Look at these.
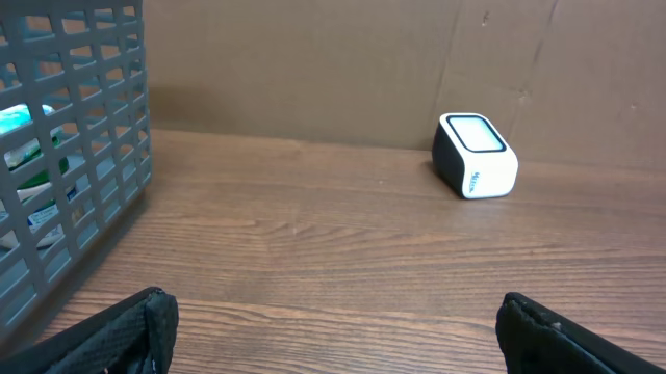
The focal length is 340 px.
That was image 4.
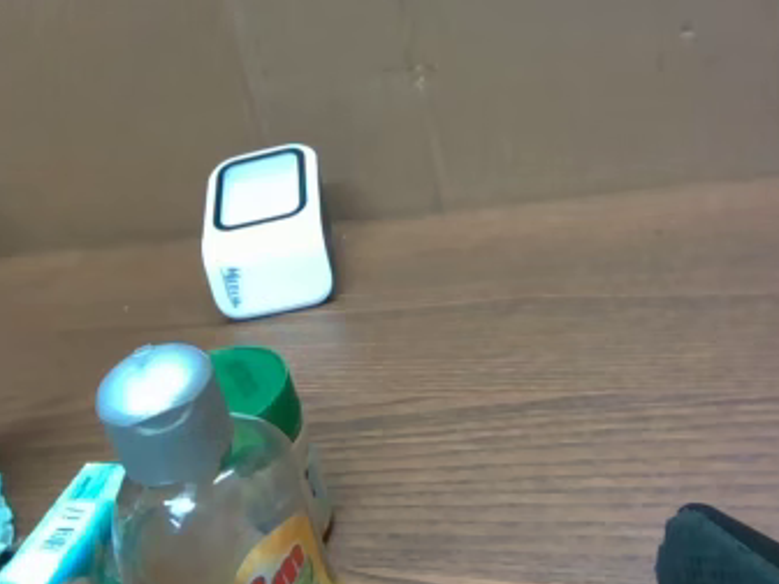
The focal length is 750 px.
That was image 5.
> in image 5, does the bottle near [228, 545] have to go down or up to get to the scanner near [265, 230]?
Up.
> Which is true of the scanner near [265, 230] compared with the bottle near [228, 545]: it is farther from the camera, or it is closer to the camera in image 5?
Farther.
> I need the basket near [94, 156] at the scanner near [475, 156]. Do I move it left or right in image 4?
Right.
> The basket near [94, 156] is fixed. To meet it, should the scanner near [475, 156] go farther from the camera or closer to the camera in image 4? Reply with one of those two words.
Closer.
